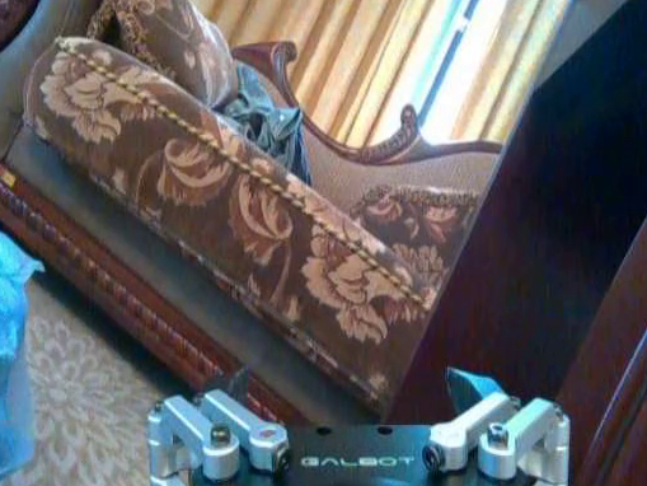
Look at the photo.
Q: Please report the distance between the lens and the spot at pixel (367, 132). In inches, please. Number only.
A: 92.4
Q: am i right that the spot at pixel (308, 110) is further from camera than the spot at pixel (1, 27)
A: Yes
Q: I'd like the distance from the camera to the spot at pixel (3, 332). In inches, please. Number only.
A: 11.2
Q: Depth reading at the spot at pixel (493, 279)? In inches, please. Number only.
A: 19.3
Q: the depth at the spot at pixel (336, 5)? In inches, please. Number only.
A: 94.6
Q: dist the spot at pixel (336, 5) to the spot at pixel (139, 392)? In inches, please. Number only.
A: 80.1
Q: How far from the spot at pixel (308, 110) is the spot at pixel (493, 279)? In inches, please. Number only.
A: 78.5
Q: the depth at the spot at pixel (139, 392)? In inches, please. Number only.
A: 35.2
